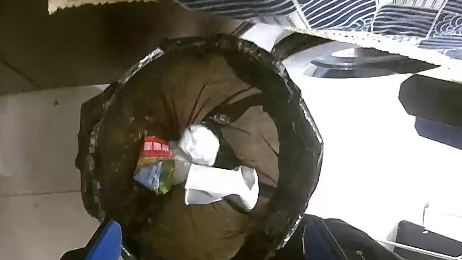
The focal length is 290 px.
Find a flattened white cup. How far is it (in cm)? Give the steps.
Pixel: (220, 185)
Edges: (185, 182), (258, 190)
Span in the image = √((258 − 185)² + (190 − 182)²) = 73 px
Actual span ≈ 9.0 cm
Depth = focal length × actual span ÷ span in the image = 290 × 9.0 ÷ 73 = 35.8 cm
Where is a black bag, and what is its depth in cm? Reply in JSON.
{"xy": [295, 135], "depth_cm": 32.3}
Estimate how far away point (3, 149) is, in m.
0.642
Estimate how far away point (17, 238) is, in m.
0.663
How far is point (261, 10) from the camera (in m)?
0.185
